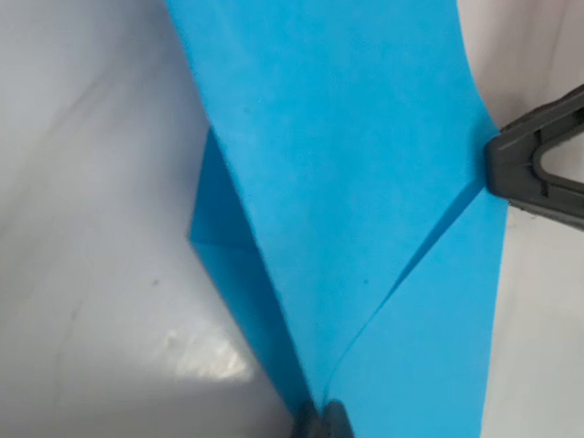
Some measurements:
**camera to the paper @ column 312, row 65 distance pls
Measure in centimeters. Reply in plain English.**
Relative to the camera, the paper @ column 312, row 65 sits at a depth of 8.2 centimeters.

**What's the 3D distance the point at column 309, row 411 to the paper @ column 312, row 65, in centimeters? Reply in plain English.**
A string stretched from the point at column 309, row 411 to the paper @ column 312, row 65 would measure 6.4 centimeters.

**Which is more close to camera, the point at column 68, row 154 or the point at column 397, row 253? Reply in plain English.**
Measured from the camera, the closer of the point at column 68, row 154 and the point at column 397, row 253 is the point at column 68, row 154.

**i need the depth for the point at column 166, row 287
Measure in centimeters. Reply in plain English.**
From the lens, the point at column 166, row 287 is about 8.1 centimeters away.

**how far between the point at column 252, row 394 and the point at column 314, row 13
Measure in centimeters. Reply in plain English.**
The Euclidean distance from the point at column 252, row 394 to the point at column 314, row 13 measures 7.1 centimeters.

**Depth of the point at column 252, row 394 from the viewer, in centimeters? Reply in plain English.**
From the lens, the point at column 252, row 394 is about 9.4 centimeters away.

**Camera-to-point at column 148, row 227 range, in centimeters? Reply in plain English.**
The camera sees the point at column 148, row 227 at a depth of 7.8 centimeters.

**Could you estimate how far the point at column 314, row 13 is from the camera, in centimeters? Reply in plain English.**
The photo places the point at column 314, row 13 at a depth of 8.1 centimeters.

